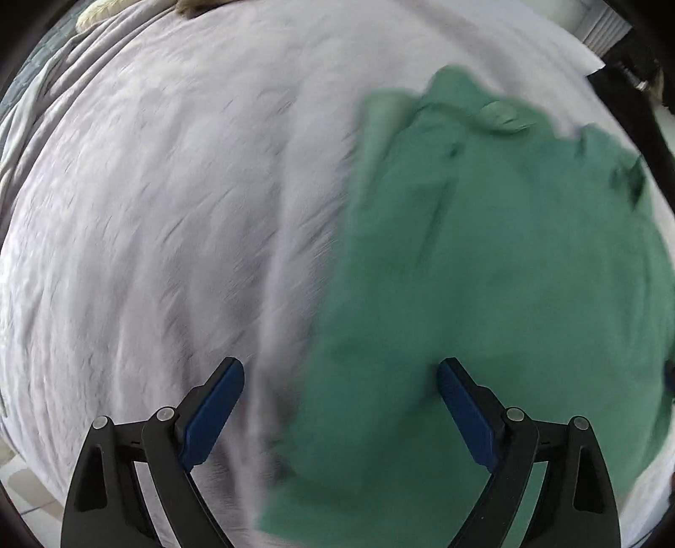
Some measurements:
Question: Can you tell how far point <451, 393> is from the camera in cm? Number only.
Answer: 9.5

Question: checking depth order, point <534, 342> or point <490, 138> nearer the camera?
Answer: point <534, 342>

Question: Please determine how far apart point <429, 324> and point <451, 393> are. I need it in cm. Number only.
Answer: 3.3

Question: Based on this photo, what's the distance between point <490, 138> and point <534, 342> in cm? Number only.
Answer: 13.1

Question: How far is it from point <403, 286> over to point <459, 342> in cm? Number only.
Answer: 3.9

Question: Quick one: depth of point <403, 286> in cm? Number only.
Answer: 11.6

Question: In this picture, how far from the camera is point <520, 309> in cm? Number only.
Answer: 11.3

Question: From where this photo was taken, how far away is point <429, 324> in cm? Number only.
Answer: 11.3

